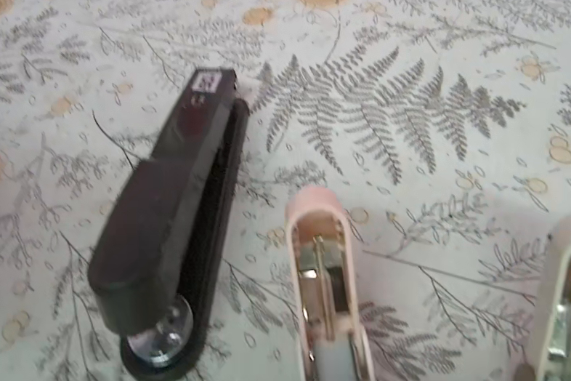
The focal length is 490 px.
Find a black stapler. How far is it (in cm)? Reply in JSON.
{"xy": [155, 263], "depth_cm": 17.3}
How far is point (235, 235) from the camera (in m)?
0.246
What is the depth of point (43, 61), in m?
0.356
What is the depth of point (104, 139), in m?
0.300
